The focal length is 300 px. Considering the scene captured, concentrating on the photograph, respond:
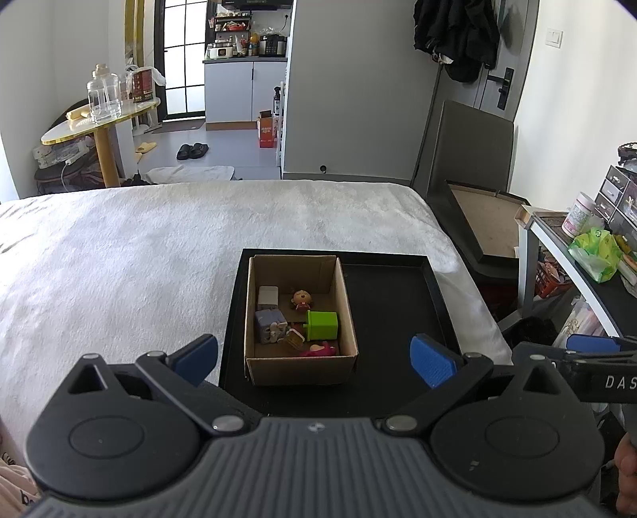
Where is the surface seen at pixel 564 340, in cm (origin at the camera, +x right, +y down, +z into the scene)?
(68.9, 20.4, 58.3)

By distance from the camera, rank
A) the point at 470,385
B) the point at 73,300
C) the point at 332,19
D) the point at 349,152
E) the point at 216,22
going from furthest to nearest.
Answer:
the point at 216,22 > the point at 349,152 > the point at 332,19 > the point at 73,300 > the point at 470,385

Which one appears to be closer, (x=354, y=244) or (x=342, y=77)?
(x=354, y=244)

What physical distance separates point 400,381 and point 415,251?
36.0 cm

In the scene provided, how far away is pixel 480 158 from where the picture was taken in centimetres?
95.7

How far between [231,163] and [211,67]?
116.6cm

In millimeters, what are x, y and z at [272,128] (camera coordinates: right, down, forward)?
(-345, -1099, 2164)

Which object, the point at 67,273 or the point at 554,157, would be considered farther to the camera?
the point at 554,157

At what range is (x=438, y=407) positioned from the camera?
63 mm

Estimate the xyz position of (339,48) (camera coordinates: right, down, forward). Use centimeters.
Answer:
(13.5, -121.1, 132.1)

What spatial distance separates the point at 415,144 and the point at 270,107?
153.0 centimetres

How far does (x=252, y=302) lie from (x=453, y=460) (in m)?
0.435

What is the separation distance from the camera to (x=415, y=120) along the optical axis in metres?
1.648

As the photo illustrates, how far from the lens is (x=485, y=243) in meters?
0.758

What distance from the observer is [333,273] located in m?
0.516

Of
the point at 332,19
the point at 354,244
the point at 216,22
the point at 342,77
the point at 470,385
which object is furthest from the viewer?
the point at 216,22

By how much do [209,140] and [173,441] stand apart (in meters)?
2.790

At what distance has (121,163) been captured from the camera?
1.566 metres

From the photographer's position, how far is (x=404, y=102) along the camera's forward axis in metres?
1.563

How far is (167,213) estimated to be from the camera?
74.6 cm

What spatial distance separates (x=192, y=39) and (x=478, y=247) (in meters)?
3.371

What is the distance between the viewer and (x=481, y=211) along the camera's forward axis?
843 millimetres

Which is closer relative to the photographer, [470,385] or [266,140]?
[470,385]
